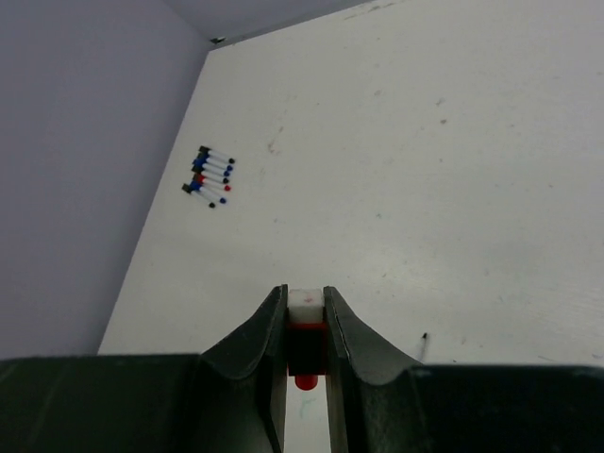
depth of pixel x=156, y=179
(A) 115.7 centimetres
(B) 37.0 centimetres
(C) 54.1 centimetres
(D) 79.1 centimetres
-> D
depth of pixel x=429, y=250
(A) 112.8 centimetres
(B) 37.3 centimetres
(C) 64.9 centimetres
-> B
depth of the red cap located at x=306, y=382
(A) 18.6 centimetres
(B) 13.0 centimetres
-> B
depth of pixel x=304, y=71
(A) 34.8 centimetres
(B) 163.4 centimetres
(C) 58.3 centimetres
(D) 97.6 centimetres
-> C
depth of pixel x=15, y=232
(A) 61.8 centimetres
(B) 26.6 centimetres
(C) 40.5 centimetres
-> A
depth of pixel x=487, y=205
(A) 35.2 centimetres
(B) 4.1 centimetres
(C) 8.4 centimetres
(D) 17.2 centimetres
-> A
